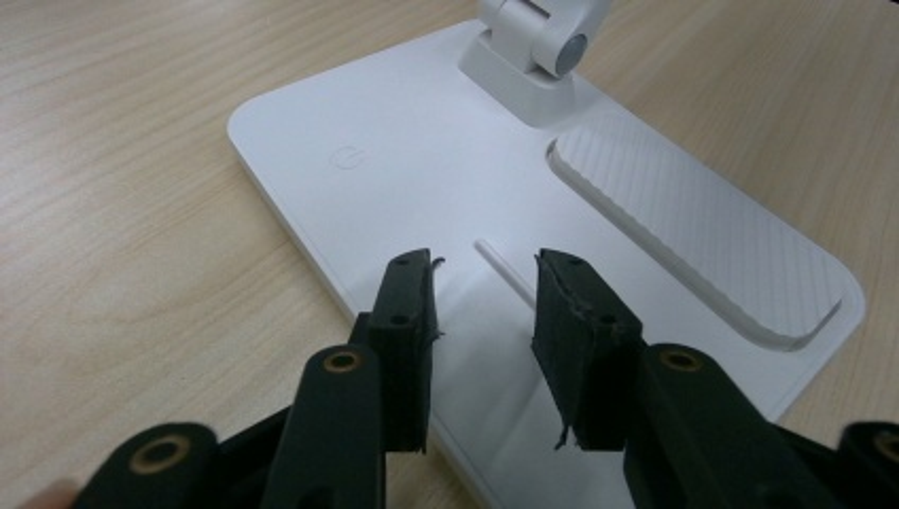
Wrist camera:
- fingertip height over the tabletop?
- 0.020 m.
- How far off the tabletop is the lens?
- 0.115 m.
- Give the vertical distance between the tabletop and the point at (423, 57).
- 0.016 m.
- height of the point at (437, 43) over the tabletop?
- 0.017 m.
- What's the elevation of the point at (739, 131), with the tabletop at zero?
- 0.000 m.
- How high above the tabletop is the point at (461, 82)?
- 0.016 m.
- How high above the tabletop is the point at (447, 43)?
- 0.017 m.
